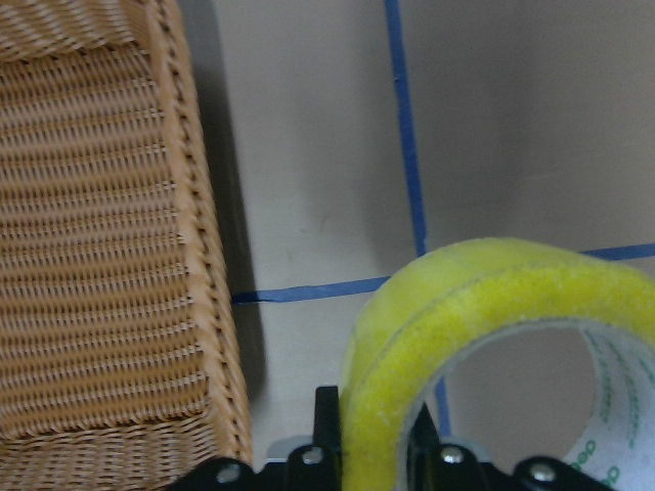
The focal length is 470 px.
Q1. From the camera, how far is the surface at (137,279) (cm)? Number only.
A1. 34.9

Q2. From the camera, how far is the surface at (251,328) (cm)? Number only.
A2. 36.3

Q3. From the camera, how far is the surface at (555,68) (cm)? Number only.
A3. 33.4

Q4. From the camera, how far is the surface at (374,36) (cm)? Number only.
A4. 33.3

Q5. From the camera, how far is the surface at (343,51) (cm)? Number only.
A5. 33.4

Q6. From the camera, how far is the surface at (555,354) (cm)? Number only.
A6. 36.3

